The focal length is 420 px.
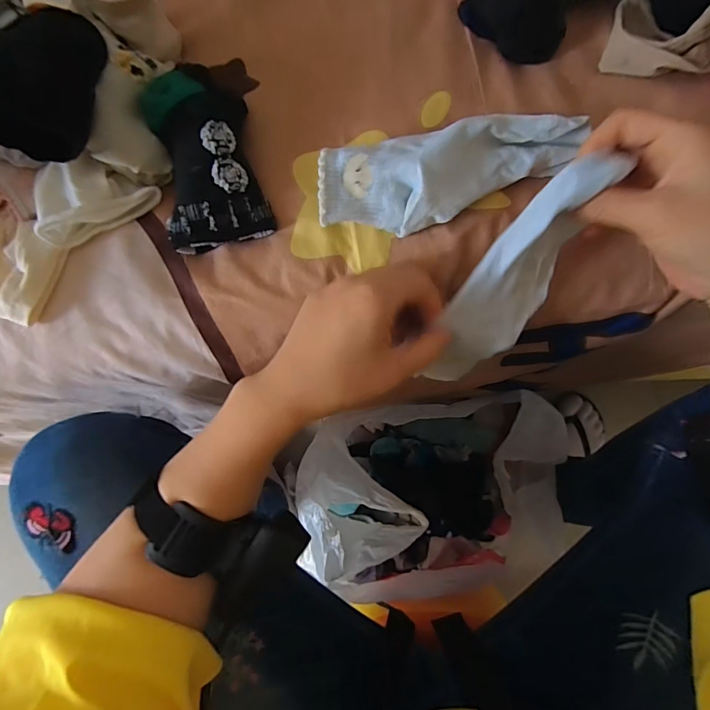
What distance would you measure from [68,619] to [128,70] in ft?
1.14

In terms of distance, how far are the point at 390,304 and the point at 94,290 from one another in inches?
8.74

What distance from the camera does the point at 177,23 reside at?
36.7 cm

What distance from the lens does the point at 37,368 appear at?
0.32 meters

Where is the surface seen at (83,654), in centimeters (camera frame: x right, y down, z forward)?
(-14.0, 15.4, 21.8)

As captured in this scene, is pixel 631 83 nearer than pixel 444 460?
Yes

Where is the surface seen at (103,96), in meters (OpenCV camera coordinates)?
(-0.169, -0.173, 0.285)

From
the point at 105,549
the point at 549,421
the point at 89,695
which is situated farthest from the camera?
the point at 549,421

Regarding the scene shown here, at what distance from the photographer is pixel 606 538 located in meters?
0.36

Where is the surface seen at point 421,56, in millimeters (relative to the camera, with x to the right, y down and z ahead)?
(55, -246, 349)

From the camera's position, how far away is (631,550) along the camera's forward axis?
342 millimetres

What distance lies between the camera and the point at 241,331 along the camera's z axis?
0.32 metres

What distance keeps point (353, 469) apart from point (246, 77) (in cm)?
43.1

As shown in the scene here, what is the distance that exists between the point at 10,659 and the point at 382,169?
359mm

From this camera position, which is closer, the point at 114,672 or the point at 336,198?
the point at 114,672

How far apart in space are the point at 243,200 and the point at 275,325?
0.09 metres

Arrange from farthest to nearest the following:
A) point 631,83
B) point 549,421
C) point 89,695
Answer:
point 549,421, point 631,83, point 89,695

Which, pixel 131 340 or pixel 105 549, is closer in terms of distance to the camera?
pixel 105 549

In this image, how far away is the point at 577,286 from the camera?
31.6cm

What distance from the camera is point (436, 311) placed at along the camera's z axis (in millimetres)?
288

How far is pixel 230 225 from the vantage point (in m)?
0.30

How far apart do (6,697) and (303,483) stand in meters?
0.31

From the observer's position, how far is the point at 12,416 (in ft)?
1.19
